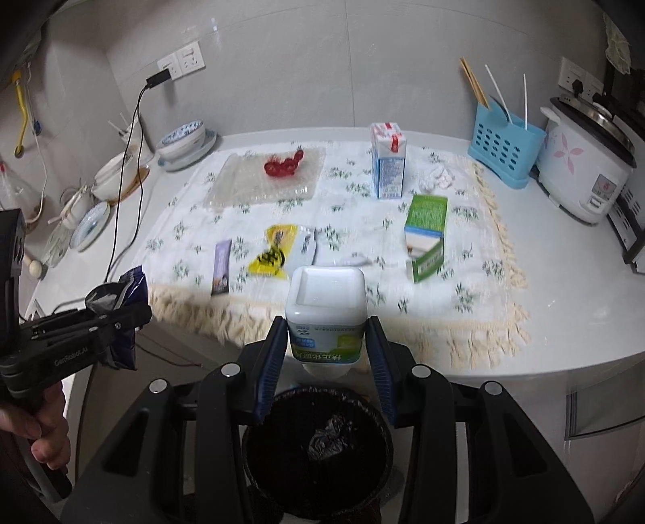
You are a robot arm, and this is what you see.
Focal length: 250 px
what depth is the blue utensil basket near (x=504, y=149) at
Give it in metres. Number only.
0.365

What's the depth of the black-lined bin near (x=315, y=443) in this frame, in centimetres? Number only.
52.1

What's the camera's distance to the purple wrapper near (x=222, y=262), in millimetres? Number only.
338

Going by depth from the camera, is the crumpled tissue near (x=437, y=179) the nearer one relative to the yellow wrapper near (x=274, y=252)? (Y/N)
N.

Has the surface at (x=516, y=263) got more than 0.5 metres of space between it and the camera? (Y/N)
N.

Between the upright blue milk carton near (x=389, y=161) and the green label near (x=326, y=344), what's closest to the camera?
green label

